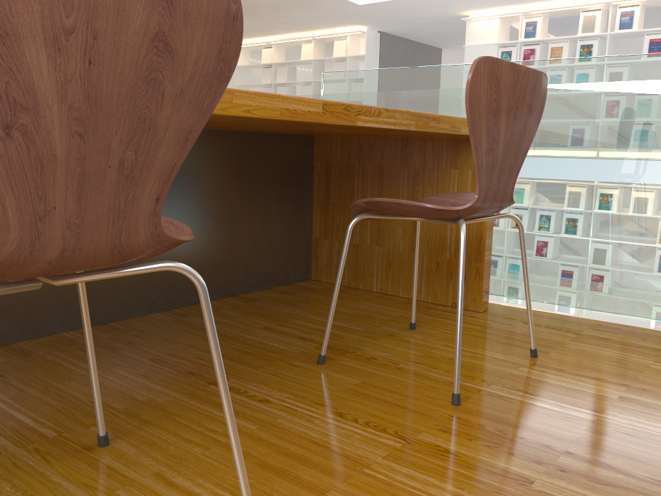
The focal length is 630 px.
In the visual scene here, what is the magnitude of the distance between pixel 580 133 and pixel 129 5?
161 centimetres

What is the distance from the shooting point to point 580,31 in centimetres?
742

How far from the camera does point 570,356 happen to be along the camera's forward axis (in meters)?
1.60

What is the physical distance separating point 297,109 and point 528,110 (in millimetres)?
522

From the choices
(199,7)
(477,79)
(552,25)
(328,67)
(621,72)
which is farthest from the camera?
(328,67)

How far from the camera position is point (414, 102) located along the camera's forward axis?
87.1 inches

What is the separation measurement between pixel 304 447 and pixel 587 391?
2.19ft

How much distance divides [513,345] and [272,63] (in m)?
9.64

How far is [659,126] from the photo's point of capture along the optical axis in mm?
1781

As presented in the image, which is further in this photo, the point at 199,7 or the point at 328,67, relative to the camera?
the point at 328,67

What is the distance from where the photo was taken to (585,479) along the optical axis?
0.99 metres

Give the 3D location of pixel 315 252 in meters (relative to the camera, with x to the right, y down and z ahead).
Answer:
(-0.06, 0.02, 2.44)

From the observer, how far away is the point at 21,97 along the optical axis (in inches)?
22.2

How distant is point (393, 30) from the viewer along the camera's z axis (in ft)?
31.2

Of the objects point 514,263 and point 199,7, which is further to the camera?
point 514,263

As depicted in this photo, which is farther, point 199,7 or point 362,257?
point 362,257

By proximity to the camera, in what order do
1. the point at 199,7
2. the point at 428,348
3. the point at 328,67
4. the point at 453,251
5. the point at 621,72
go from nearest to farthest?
the point at 199,7, the point at 428,348, the point at 621,72, the point at 453,251, the point at 328,67

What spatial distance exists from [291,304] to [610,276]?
100 cm

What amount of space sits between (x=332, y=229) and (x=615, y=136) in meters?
1.02

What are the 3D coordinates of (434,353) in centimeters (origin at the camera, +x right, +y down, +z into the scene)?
(26, 27, 160)

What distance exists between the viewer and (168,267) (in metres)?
0.75

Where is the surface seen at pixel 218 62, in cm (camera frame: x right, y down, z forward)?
(-13, -21, 72)

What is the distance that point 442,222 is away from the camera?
1.47m
